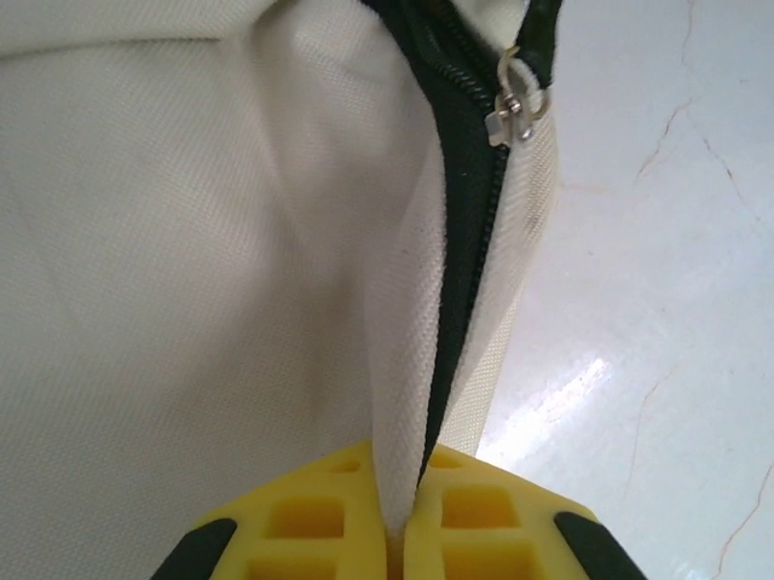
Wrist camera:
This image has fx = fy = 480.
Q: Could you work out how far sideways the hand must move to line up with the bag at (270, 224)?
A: About 3 centimeters to the left, I think.
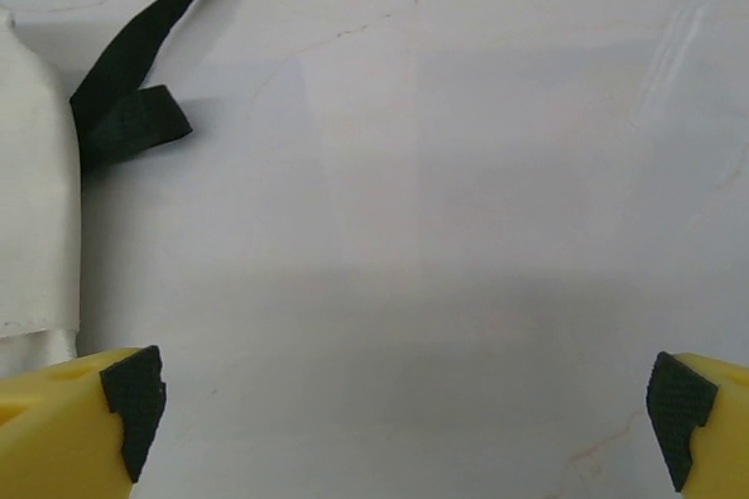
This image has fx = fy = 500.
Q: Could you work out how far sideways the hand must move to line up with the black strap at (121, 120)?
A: About 14 centimeters to the left, I think.
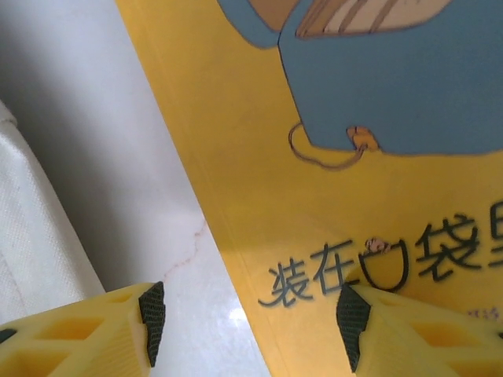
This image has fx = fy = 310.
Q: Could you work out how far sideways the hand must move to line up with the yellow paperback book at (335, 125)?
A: About 2 centimeters to the right, I think.
